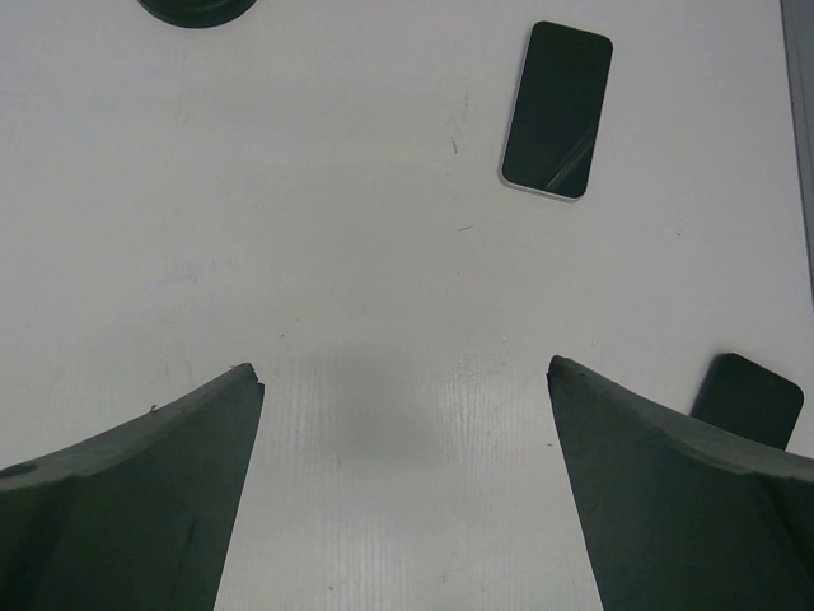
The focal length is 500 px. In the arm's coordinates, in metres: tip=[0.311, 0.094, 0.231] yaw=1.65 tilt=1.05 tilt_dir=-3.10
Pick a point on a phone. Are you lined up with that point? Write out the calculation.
Phone: at (566, 66)
Going straight down, the gripper lands at: (389, 387)
Gap right in the image ≈ 0.143 m
Gap up in the image ≈ 0.259 m
Image right, in the arm's axes = (cos(yaw), sin(yaw)) = (cos(1.65), sin(1.65)) = (-0.079, 0.997)
Image up, in the arm's axes = (-sin(yaw), cos(yaw)) = (-0.997, -0.079)
Move = gap right * image right + gap up * image up = 0.143 * (-0.079, 0.997) + 0.259 * (-0.997, -0.079) = (-0.270, 0.122) m
Target = tip + move = (0.311, 0.094) + (-0.270, 0.122) = (0.041, 0.216) m
Distance to move = sqrt((-0.270)^2 + 0.122^2) = 0.296 m
Lined up (within 0.02 m)? 0.296 >= 0.02, so no
